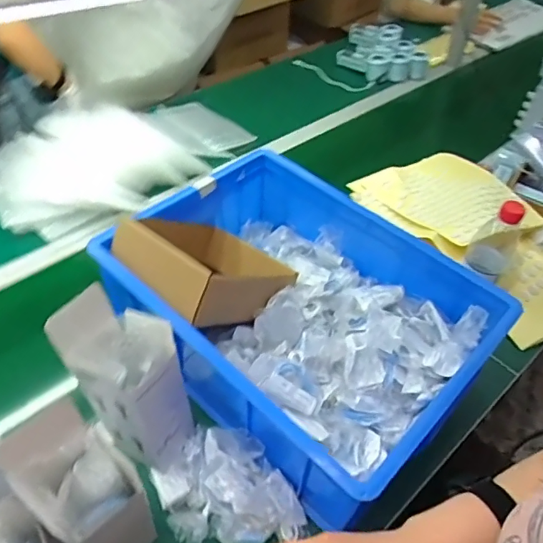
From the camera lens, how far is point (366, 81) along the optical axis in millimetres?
1295

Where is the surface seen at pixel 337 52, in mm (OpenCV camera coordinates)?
(189, -626, 1425)

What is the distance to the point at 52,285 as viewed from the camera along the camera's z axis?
3.273 feet

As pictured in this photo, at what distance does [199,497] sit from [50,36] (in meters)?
1.263

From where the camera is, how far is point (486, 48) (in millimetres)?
1438

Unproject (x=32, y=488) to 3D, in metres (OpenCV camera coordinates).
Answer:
(-0.200, 0.182, 0.419)

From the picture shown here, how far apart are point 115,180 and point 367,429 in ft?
2.022

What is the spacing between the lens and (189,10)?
127.3 centimetres

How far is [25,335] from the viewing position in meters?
1.062

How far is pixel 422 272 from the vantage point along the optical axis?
0.713m

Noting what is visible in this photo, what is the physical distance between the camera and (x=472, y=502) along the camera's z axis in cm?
38.9

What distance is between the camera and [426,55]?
1.326m

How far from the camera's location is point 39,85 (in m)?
1.138

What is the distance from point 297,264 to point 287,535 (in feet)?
1.247

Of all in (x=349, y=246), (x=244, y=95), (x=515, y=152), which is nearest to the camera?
(x=349, y=246)

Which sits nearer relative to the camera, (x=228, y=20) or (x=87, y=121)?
(x=87, y=121)

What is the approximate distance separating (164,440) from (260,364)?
15.1 centimetres

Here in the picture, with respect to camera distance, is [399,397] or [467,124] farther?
[467,124]

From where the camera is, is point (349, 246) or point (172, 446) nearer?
point (172, 446)

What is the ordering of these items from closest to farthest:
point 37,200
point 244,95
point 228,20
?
point 37,200 → point 228,20 → point 244,95

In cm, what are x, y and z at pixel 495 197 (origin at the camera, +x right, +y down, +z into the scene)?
(38.5, -12.7, 85.7)

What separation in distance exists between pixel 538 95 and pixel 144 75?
3.330 feet

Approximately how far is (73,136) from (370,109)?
675 mm
